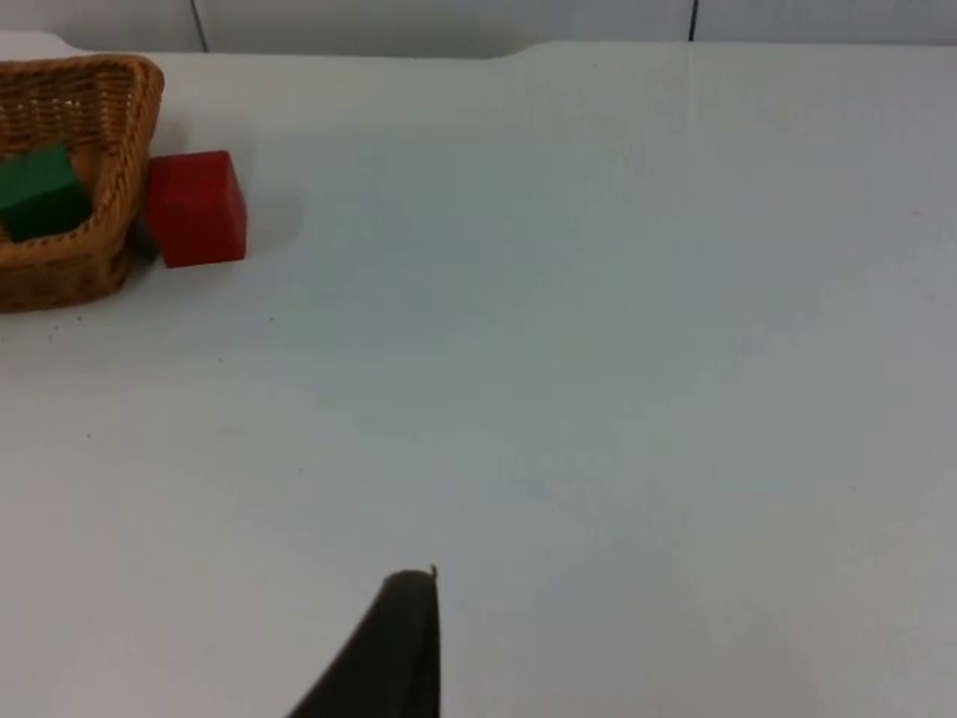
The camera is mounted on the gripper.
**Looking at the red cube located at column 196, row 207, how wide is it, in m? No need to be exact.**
0.06m.

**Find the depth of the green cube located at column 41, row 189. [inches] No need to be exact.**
21in.

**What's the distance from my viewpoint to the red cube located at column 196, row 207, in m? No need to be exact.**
0.54m.

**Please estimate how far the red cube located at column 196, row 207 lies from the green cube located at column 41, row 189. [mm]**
85mm.

